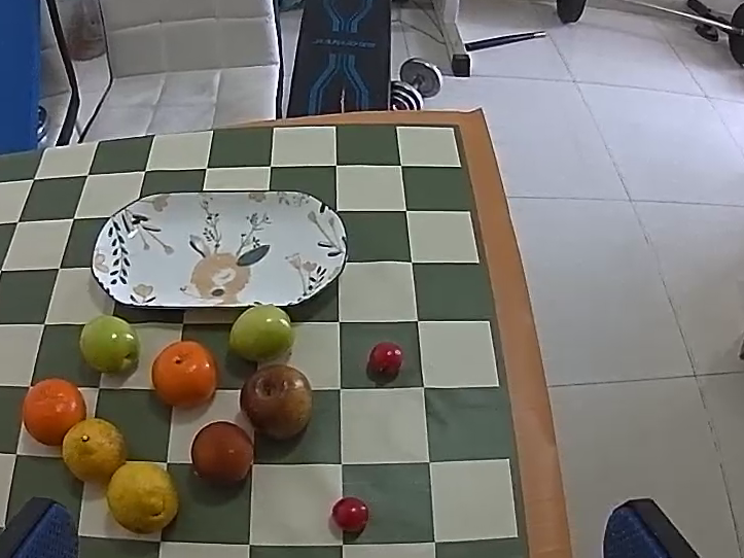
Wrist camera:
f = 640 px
If the wrist camera were rolled a half turn about its viewing axis before the shot, which side of the yellow fruit at (141, 497) would the brownish apple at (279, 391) appear on, right or left?
(A) left
(B) right
(A)
Which way does the yellow fruit at (141, 497) slide in the picture if it's pulled away from the brownish apple, right or left?
(A) left
(B) right
(A)
Standing equally far from each, which of the brownish apple or the plate at (268, 247) would call for the longer focal length to fill the shot?
(A) the brownish apple
(B) the plate
(A)
At the same distance, could all of the plate at (268, 247) be captured in a frame sized to just contain the yellow fruit at (141, 497)?
(A) yes
(B) no
(B)
